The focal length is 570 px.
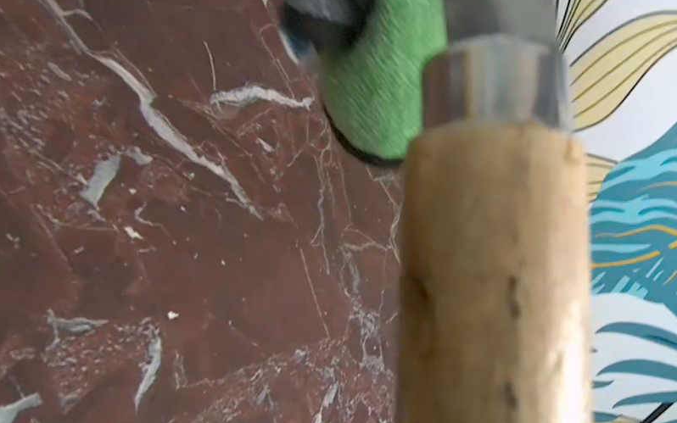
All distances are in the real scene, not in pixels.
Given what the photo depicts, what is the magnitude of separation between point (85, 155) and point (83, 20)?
7.6 centimetres

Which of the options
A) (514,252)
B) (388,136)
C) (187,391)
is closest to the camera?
(514,252)

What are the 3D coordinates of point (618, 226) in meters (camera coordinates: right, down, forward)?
(0.330, 0.015, 0.618)

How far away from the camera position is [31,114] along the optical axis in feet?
0.96

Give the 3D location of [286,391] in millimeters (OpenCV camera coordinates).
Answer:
(-27, 97, 338)

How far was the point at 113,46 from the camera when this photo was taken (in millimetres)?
350

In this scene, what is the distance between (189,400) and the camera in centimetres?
28.7

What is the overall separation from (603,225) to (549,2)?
634 millimetres

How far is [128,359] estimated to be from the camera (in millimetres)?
274

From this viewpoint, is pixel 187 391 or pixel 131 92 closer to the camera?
pixel 187 391

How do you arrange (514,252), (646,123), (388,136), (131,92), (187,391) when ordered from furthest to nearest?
(646,123), (131,92), (187,391), (388,136), (514,252)

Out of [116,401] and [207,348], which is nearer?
[116,401]

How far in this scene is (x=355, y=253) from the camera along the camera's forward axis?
46.1cm

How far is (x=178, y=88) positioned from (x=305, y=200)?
109 mm

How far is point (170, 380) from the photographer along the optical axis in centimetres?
28.4

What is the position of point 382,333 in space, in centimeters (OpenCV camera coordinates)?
(3.7, 8.9, 44.3)

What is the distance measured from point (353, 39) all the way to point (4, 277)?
16.4cm

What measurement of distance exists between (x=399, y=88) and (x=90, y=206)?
17.6 centimetres

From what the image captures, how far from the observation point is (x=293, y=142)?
45.4 centimetres

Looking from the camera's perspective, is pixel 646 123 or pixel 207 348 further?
pixel 646 123

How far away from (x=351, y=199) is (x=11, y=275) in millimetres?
277

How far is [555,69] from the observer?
5.8cm

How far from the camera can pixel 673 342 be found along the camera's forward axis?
0.63m
